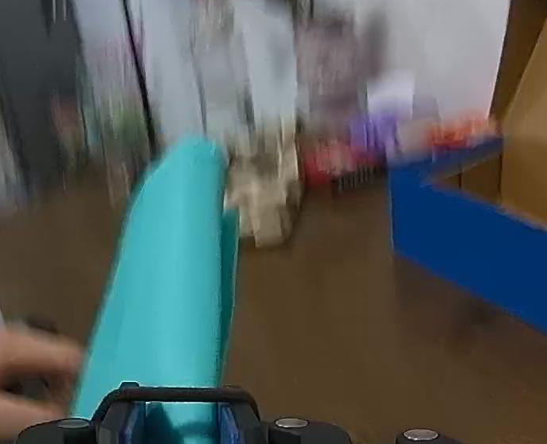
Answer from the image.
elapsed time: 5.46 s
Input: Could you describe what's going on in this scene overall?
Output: A folded or rolled piece of teal material stands up in the foreground, just beyond the dark gripper hardware, with part of a hand at the lower left. Behind it is a brown surface with an open blue box on the right and a beige object further back. The background is blurry, with some red, purple and orange items against a pale backdrop.
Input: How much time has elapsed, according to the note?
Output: 5.46 s
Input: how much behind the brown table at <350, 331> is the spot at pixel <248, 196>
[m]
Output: 0.230 metres
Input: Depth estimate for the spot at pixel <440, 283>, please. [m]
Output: 0.600 metres
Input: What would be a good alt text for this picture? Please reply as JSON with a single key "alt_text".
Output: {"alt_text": "Blurry wrist-camera view of a folded teal material above a brown surface, with an open blue box to the right"}
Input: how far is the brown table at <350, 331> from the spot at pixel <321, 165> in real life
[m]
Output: 0.354 metres
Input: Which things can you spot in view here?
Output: teal folded material, blue box, beige object, brown surface, hand, gripper parts
